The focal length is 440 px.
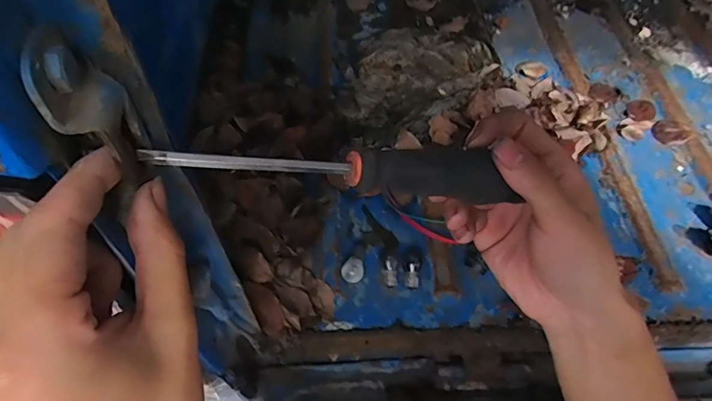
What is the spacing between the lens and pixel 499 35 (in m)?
0.756

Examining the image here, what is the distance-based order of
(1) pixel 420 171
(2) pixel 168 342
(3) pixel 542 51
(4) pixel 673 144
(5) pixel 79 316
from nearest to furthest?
(5) pixel 79 316 → (2) pixel 168 342 → (1) pixel 420 171 → (4) pixel 673 144 → (3) pixel 542 51

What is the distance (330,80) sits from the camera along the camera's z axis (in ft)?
2.183

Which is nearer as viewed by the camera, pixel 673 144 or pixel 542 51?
pixel 673 144

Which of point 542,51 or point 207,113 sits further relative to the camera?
point 542,51

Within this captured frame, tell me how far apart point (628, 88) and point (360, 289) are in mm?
529

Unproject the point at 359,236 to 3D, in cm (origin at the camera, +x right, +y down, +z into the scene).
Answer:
(0.5, 4.3, 52.8)

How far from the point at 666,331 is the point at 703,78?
1.482ft

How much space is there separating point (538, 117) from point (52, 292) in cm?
63.8

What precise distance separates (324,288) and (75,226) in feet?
1.190

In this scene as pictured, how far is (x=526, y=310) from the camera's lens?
0.271 metres

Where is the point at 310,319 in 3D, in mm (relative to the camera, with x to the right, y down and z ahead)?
(-48, 124, 465)

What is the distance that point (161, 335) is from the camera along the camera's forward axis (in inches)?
5.99

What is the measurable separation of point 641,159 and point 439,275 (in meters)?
0.341

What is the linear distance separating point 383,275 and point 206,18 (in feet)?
1.502

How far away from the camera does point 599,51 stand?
74.7cm

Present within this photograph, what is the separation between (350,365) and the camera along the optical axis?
1.566ft

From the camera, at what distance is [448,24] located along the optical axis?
76.8 cm

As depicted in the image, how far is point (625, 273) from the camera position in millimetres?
505

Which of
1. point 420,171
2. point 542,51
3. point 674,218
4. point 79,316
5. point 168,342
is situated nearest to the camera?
point 79,316

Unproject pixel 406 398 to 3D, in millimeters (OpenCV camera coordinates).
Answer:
(51, 201, 450)

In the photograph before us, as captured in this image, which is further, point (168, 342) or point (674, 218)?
point (674, 218)

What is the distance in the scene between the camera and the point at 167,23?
508 millimetres
